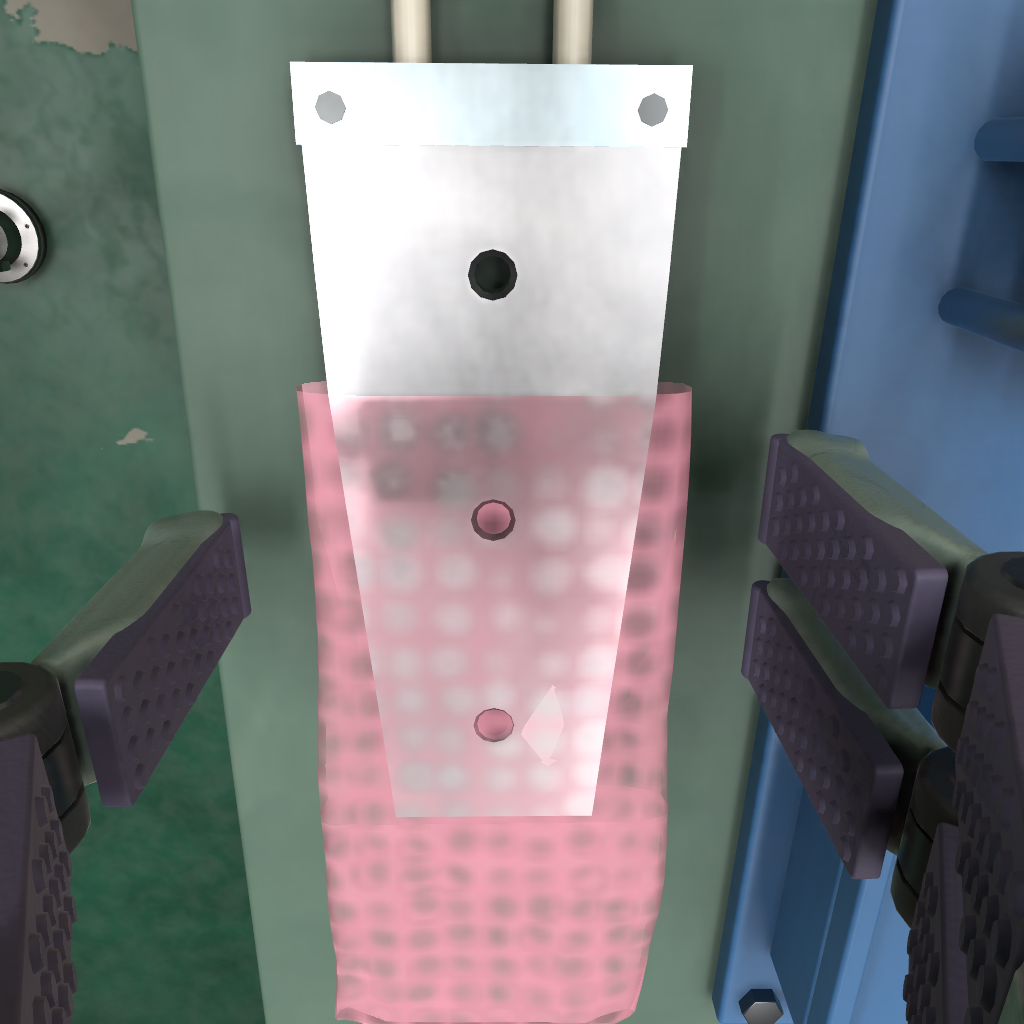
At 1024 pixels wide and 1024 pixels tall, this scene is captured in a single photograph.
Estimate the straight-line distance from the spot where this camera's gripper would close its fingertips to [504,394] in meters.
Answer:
0.04

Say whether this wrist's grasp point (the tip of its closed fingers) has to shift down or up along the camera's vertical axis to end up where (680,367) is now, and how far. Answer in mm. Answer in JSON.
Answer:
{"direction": "up", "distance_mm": 39}

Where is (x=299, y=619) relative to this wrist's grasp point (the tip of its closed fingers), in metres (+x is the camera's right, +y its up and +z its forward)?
(-0.041, -0.009, 0.040)

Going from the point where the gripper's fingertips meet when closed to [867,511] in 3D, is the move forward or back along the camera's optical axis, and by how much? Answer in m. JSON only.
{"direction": "back", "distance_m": 0.025}

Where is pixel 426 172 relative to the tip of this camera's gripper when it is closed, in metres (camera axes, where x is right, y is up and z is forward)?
(-0.011, 0.065, 0.000)

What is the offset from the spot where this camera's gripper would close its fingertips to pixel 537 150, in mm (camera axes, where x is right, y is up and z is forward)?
(5, 68, -1)

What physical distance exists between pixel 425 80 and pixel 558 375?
4.9cm

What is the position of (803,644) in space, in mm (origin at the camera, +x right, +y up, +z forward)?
(43, -20, 125)

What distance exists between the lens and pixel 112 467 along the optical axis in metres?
1.02

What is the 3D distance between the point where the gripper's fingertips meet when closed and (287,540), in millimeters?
54

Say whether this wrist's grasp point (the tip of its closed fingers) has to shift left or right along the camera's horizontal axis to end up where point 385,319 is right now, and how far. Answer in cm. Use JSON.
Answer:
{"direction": "left", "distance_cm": 1.9}

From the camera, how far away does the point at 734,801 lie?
0.623 feet

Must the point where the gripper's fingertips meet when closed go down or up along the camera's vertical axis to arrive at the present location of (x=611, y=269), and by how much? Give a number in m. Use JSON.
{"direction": "up", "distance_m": 0.052}

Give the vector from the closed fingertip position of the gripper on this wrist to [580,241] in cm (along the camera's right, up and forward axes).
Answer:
(1.2, 5.6, 0.4)

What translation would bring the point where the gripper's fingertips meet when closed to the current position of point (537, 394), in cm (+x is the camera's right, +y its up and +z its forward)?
(0.6, 3.3, 1.2)

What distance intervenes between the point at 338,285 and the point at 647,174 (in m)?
0.05

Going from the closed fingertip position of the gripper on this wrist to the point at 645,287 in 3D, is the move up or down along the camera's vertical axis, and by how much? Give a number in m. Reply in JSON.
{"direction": "up", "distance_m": 0.049}

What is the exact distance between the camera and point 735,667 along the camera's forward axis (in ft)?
0.58

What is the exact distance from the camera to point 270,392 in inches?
5.96
